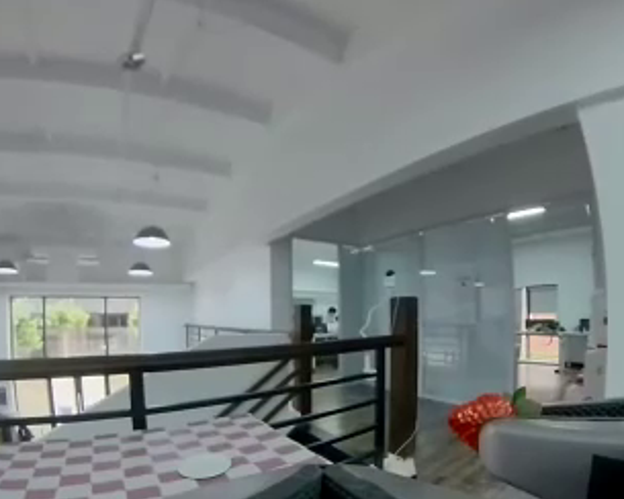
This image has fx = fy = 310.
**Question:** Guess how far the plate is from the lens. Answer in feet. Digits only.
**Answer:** 2.2

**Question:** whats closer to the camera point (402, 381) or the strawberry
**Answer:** strawberry

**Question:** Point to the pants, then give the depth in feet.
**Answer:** No pants in view

